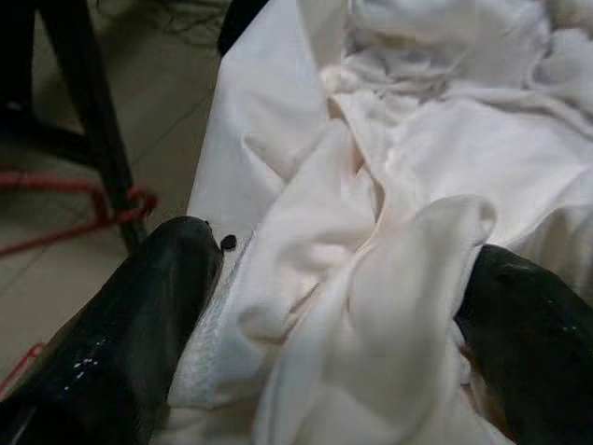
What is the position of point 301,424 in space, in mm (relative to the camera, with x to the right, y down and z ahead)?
(1, 37, 68)

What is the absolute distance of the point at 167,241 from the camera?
7.6 centimetres

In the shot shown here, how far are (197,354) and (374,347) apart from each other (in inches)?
1.34

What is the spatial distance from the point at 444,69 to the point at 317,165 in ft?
0.358

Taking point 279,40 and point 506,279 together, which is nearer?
point 506,279

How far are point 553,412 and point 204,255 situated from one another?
7.2cm

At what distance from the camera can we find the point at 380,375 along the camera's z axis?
0.237 feet

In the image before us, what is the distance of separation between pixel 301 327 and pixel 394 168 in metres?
0.080

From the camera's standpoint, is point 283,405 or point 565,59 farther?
point 565,59

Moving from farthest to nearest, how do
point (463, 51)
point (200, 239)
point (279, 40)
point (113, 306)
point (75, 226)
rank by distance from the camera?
1. point (75, 226)
2. point (463, 51)
3. point (279, 40)
4. point (200, 239)
5. point (113, 306)

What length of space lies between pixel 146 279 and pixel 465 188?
114 mm

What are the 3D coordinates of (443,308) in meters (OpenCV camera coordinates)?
(0.029, 0.017, 0.073)

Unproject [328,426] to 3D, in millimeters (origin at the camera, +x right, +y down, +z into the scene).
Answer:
(6, 38, 70)

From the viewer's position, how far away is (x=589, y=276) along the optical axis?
0.089m

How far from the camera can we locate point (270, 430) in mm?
65

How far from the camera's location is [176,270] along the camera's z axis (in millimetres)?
73

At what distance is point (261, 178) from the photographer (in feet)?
0.343

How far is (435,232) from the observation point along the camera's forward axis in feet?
0.273

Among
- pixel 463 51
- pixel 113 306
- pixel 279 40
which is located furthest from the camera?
pixel 463 51

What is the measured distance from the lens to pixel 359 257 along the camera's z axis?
9.0 cm

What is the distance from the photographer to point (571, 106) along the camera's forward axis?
184 mm

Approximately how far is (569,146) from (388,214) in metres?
0.113
